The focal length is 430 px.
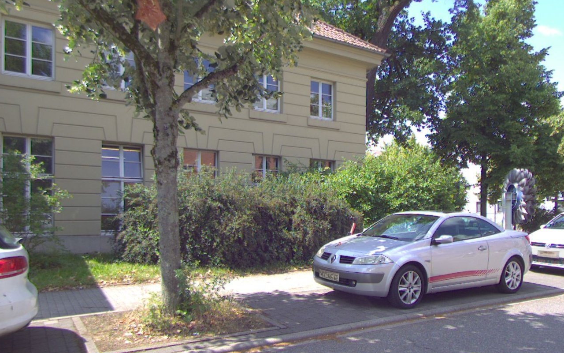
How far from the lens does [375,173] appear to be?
12.9 m

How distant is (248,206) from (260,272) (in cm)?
165

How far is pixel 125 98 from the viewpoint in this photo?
5652mm

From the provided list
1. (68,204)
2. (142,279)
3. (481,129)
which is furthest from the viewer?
(481,129)

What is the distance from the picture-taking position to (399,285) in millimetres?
6190

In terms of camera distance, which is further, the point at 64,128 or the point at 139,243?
the point at 64,128

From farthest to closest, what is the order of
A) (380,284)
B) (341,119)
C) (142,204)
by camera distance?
(341,119) → (142,204) → (380,284)

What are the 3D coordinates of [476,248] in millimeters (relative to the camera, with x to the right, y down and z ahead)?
(3191, 1138, 7049)

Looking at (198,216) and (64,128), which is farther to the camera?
(64,128)

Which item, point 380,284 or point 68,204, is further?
point 68,204

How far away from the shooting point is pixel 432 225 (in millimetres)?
6830

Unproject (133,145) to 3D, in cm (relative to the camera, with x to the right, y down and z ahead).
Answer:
(-513, -102, 1514)

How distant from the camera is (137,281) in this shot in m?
7.67

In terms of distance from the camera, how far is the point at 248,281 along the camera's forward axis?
7820 mm

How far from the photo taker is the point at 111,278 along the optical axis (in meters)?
7.85

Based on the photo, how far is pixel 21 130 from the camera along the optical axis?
1247 cm

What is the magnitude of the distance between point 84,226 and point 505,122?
2054 cm

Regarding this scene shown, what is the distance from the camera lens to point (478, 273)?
23.6 ft

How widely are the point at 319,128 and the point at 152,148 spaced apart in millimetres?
12979

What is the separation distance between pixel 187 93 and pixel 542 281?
7677mm

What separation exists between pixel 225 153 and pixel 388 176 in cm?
582

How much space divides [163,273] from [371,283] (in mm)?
2869

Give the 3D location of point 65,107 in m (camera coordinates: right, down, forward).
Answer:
(-6.34, -1.94, 12.88)
